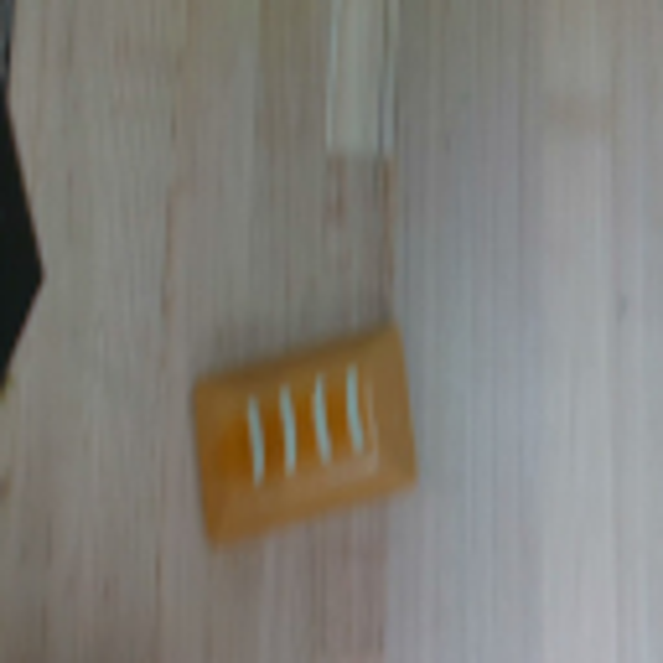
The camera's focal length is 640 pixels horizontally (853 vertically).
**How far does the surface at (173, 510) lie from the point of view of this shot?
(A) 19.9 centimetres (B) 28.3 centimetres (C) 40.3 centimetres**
B

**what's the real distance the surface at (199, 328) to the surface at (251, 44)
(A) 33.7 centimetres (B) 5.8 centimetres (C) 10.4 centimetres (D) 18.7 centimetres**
C

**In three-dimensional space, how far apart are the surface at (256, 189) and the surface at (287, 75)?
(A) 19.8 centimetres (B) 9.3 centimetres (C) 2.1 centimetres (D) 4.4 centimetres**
D

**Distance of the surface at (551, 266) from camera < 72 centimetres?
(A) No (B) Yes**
B

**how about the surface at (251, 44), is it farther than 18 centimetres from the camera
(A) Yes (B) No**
A

